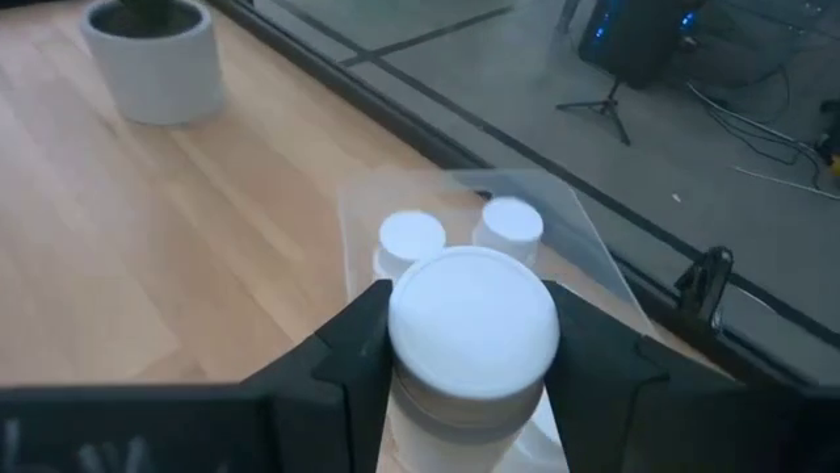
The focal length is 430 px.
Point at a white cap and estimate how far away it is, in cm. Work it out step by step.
Pixel: (412, 234)
Opposite edges: (374, 258), (436, 220)
Size in pixels = sqrt((436 - 374)^2 + (258 - 220)^2) = 73 px
Actual size ≈ 3.9 cm
Distance from the camera = focal length * actual size / size in pixels = 430 * 3.9 / 73 = 23.0 cm
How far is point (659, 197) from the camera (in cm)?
188.0
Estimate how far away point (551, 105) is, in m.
2.271
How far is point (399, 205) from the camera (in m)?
0.345
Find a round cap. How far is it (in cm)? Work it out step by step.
Pixel: (474, 326)
Opposite edges: (389, 323), (558, 323)
Size in pixels = 558 - 389 = 169 px
Actual size ≈ 3.4 cm
Distance from the camera = focal length * actual size / size in pixels = 430 * 3.4 / 169 = 8.7 cm
